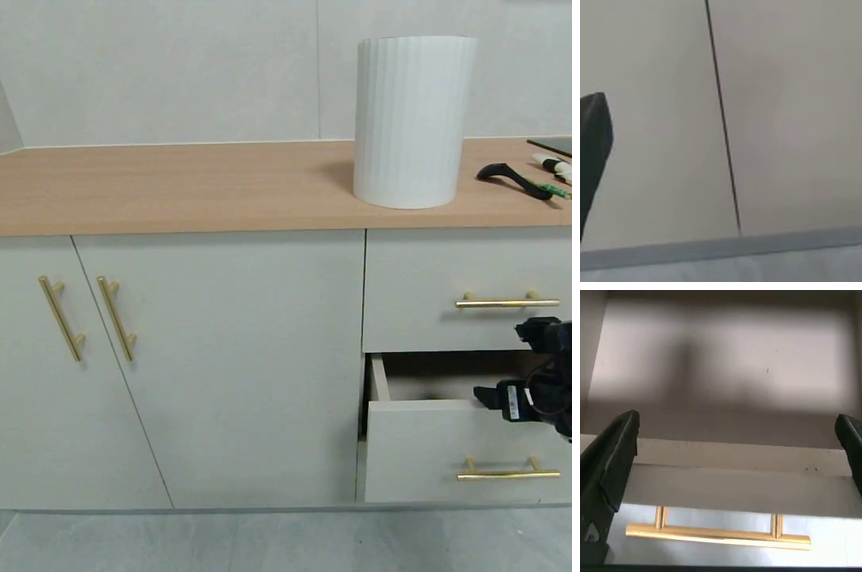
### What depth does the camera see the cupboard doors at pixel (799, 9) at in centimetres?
56.7cm.

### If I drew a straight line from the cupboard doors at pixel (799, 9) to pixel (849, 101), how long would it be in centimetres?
13.7cm.

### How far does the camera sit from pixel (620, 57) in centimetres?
60.1cm.

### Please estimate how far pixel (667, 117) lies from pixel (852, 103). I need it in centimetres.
21.5cm.

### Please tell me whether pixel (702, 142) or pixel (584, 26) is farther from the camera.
Pixel (702, 142).

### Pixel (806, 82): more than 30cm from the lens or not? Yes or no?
Yes.

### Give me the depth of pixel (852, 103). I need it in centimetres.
64.6cm.

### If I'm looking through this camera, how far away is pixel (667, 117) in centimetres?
65.5cm.

